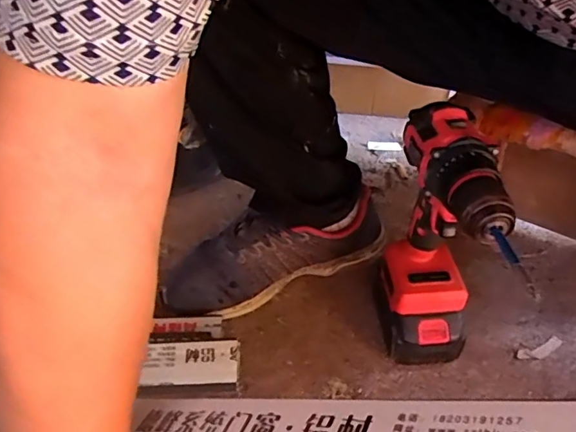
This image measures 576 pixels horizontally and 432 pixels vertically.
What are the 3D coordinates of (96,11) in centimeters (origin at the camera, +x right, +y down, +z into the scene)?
(-7.3, -7.8, 19.3)

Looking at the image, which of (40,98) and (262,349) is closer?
(40,98)

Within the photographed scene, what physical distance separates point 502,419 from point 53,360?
0.198 m

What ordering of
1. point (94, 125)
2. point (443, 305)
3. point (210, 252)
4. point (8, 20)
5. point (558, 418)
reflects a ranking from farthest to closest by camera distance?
point (210, 252)
point (443, 305)
point (94, 125)
point (8, 20)
point (558, 418)

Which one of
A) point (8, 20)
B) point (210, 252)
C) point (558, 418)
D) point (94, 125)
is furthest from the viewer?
point (210, 252)

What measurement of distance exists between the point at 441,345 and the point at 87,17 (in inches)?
16.99

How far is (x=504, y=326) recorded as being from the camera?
56.1 centimetres

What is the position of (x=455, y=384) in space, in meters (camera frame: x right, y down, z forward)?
(0.171, 0.172, 0.505)

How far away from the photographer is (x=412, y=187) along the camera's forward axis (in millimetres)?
762

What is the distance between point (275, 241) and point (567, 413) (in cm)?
40.0

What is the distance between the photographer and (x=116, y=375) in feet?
0.854

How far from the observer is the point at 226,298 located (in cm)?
55.6

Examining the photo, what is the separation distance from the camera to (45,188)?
22.7 cm

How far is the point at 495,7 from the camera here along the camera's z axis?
35.8 cm

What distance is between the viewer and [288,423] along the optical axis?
248 millimetres

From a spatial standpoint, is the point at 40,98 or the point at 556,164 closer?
the point at 40,98

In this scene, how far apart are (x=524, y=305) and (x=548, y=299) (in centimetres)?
2.8

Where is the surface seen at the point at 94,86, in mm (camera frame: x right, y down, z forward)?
(-83, -55, 216)

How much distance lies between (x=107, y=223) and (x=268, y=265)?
1.086 ft

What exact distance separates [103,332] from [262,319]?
13.07 inches

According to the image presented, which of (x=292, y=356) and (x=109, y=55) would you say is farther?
(x=292, y=356)

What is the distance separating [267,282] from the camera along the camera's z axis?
22.59 inches

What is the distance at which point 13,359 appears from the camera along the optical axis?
8.89 inches
